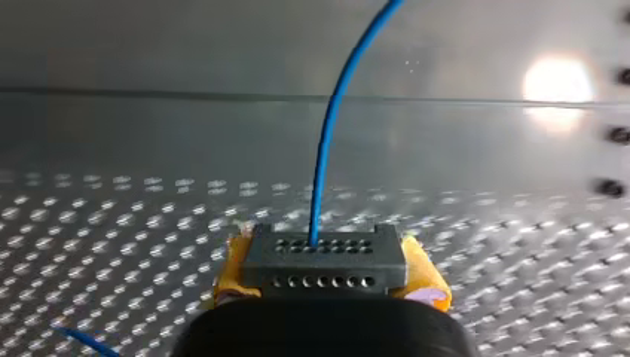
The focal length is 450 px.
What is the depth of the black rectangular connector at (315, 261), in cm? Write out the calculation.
True span ≈ 3.9 cm
Opposite edges: (245, 261), (404, 261)
Apparent span = 404 − 245 = 159 px
Depth = focal length × true span / apparent span = 450 × 3.9 / 159 = 11.0 cm
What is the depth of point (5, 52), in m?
0.26
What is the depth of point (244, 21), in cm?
24.4
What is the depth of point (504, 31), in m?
0.23
